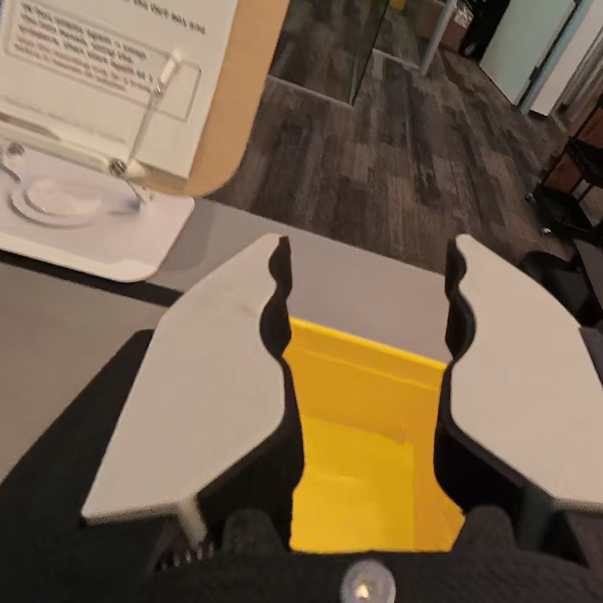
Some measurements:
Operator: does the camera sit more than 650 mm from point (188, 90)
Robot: No.
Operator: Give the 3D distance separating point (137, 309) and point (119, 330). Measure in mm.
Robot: ~28 mm.
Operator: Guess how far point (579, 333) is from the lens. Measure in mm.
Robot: ~86 mm.
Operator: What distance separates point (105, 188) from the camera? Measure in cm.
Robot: ~53.9 cm.
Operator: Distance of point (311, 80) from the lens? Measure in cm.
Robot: ~280.6 cm.
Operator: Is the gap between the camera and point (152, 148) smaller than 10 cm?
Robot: No.
